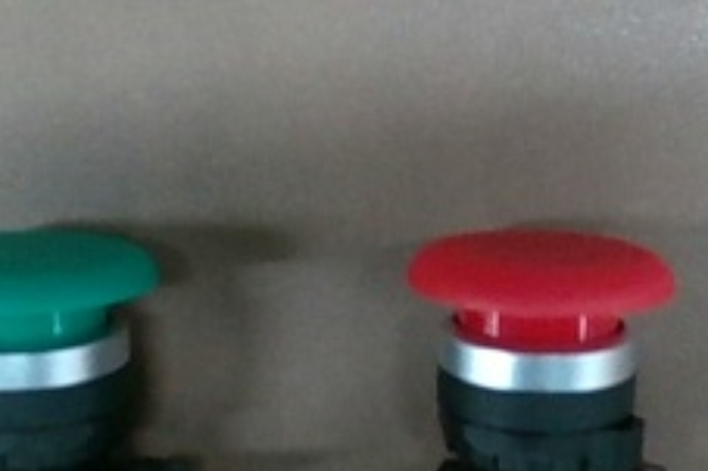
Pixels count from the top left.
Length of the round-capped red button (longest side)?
close to 3.8cm

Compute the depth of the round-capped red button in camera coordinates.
Estimated at 17.0cm.

